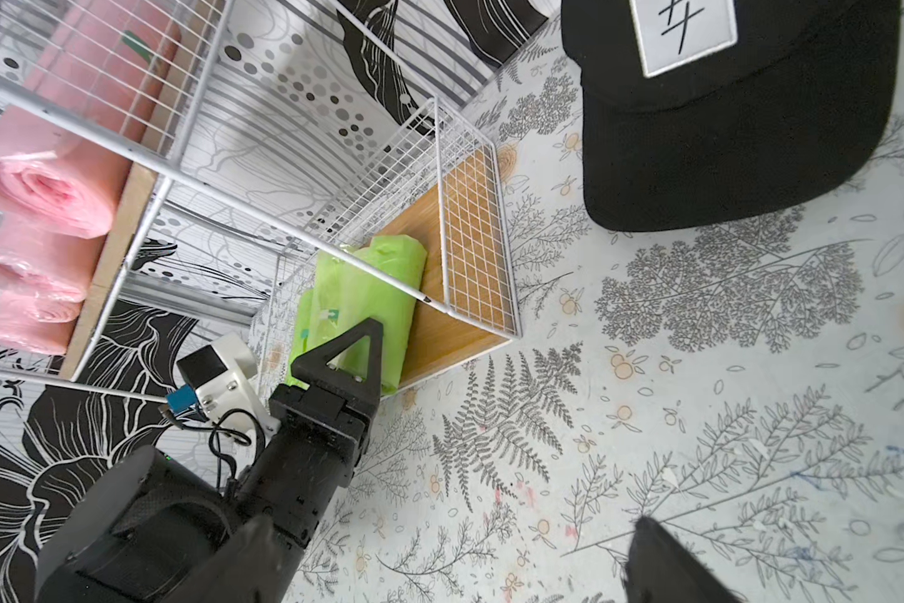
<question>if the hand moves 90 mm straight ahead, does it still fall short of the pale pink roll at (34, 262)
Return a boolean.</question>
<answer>true</answer>
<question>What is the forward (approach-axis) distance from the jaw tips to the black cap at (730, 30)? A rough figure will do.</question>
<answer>20 cm along the approach axis.</answer>
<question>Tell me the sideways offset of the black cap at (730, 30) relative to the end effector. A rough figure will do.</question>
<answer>Looks like 15 cm to the right.</answer>
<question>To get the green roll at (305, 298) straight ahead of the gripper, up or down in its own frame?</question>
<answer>It's down.</answer>
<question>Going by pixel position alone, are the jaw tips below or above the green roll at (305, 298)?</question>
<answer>In the picture, the jaw tips are below the green roll at (305, 298).</answer>
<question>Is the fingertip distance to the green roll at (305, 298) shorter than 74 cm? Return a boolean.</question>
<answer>true</answer>
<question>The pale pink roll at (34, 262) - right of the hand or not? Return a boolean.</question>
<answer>false</answer>
